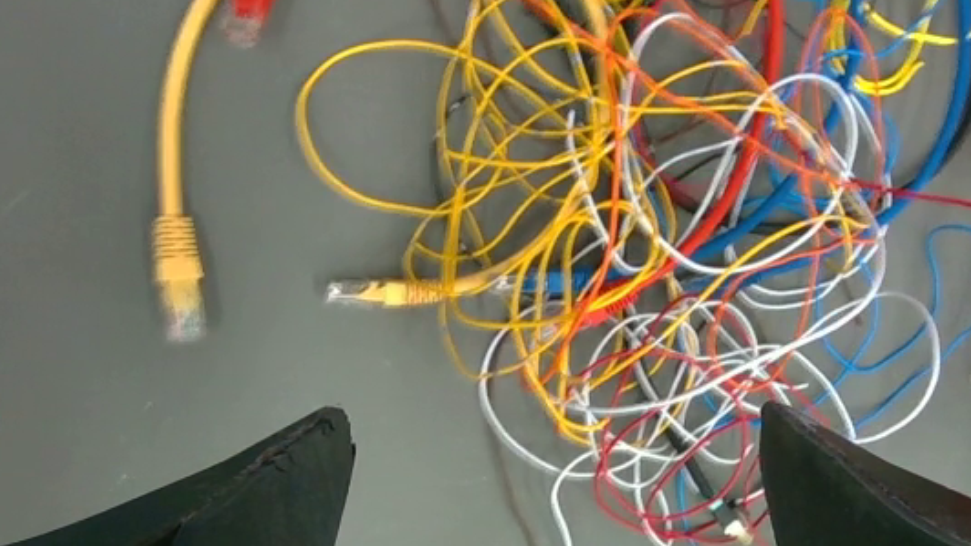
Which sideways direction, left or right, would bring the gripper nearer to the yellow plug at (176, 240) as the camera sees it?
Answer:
Left
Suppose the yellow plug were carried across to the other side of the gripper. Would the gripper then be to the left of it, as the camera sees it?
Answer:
Yes
